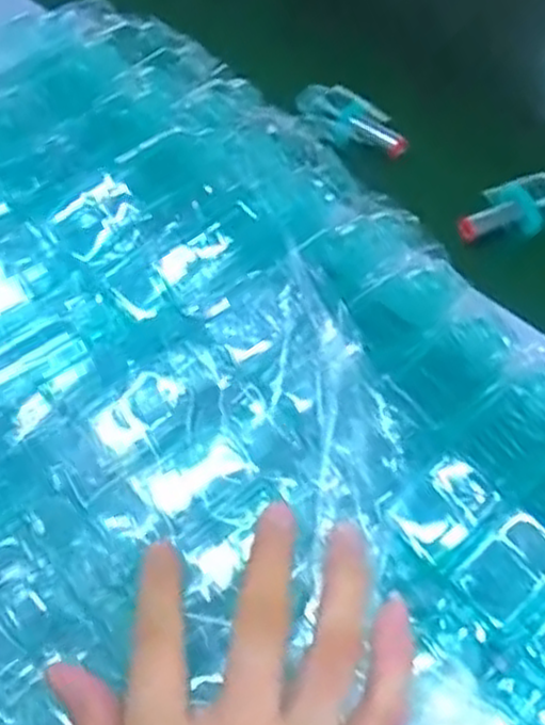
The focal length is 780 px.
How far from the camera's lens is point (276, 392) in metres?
0.37

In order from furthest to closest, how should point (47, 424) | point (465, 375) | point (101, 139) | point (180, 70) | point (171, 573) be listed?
point (180, 70) > point (101, 139) > point (465, 375) > point (47, 424) > point (171, 573)

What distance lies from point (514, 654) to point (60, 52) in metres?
0.40

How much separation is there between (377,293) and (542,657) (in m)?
0.18

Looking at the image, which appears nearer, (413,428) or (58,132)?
(413,428)

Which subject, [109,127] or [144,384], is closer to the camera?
[144,384]

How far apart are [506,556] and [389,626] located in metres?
0.08

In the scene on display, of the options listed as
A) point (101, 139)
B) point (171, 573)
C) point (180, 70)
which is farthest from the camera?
point (180, 70)

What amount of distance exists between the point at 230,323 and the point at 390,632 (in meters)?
0.17

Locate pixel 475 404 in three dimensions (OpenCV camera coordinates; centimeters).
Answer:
(9.6, 2.0, 37.1)

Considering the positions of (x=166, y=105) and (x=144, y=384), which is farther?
(x=166, y=105)

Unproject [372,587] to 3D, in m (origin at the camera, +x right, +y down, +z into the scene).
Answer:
(0.038, 0.086, 0.300)

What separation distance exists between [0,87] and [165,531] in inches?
10.71

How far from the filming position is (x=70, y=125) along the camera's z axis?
0.44m

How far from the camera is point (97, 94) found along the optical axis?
1.452 ft

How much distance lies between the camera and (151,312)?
37.6 centimetres

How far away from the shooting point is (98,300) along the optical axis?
0.37 metres

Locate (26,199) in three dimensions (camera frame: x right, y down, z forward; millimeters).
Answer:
(-127, -84, 402)

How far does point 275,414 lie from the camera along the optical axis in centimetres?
36.3

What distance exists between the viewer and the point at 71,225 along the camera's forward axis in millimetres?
399

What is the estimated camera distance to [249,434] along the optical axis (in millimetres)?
361

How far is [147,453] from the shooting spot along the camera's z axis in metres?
0.35

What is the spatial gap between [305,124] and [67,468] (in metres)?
0.26
